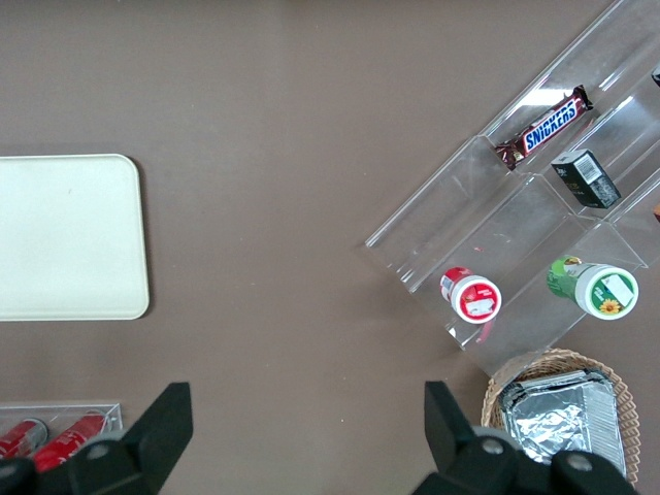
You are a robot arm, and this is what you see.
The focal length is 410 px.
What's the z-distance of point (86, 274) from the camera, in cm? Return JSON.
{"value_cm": 62.7}
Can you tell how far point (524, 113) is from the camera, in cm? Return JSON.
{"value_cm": 57.1}
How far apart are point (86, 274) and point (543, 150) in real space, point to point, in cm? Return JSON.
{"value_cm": 69.3}
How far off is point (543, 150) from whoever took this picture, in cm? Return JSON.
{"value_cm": 56.8}
